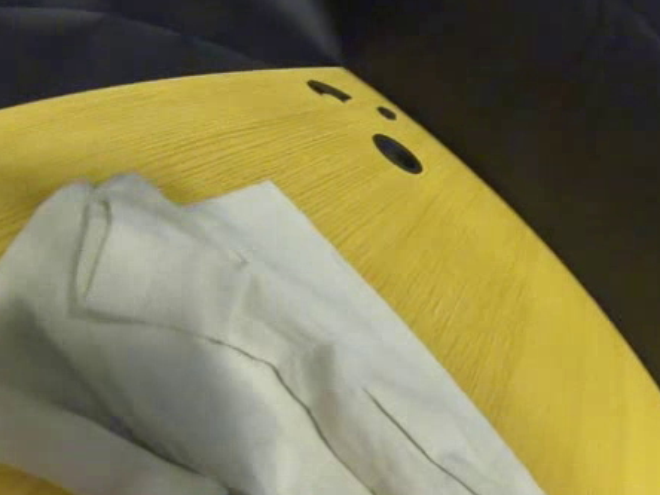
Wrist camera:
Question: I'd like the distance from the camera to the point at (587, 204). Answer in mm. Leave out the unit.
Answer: 444

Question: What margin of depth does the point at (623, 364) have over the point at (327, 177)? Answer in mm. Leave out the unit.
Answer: 132

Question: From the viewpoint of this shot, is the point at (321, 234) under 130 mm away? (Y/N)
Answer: N

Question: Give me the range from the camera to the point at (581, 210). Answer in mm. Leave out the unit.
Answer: 453

